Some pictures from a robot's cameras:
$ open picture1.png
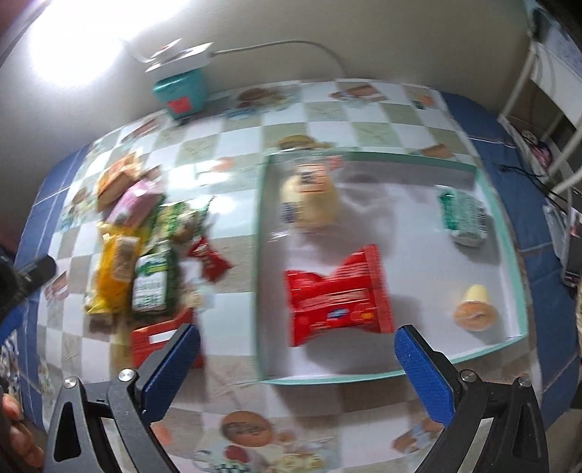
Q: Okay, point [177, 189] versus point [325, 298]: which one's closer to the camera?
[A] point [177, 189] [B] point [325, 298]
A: [B]
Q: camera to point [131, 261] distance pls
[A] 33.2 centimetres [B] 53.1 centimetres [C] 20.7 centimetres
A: [C]
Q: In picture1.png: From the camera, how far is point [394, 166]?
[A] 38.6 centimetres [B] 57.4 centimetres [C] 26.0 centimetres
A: [C]
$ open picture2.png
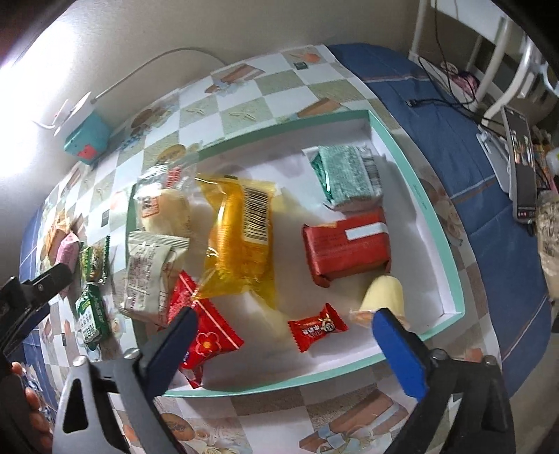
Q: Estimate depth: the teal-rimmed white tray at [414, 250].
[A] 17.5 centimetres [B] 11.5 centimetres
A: [A]
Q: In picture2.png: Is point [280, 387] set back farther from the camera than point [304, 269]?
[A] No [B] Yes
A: [A]
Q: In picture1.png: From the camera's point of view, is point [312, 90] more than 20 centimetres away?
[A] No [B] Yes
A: [B]
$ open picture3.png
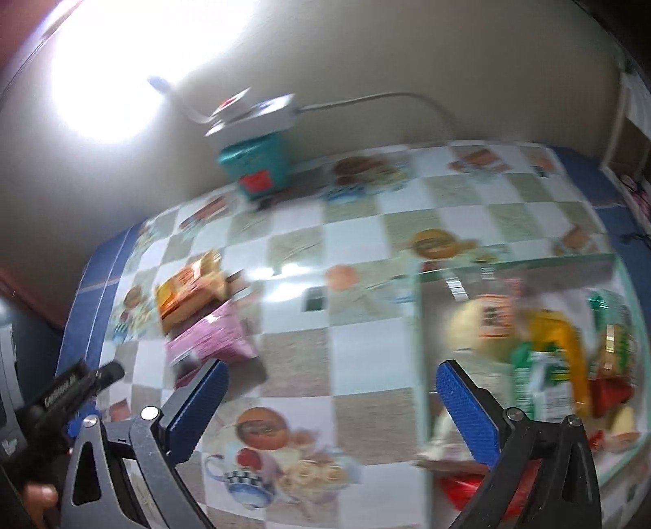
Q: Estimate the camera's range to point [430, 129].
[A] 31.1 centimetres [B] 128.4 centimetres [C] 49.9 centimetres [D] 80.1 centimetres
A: [A]
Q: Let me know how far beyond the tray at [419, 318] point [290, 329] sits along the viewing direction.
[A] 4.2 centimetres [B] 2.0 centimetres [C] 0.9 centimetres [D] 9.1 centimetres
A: [A]
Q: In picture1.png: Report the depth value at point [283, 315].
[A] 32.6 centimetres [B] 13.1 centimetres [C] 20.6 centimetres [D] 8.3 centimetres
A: [C]
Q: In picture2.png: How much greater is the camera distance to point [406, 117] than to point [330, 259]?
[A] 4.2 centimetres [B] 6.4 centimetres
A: [B]
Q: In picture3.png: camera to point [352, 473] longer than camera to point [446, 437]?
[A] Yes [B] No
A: [A]
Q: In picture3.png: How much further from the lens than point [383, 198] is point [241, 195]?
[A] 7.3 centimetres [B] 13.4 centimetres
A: [A]
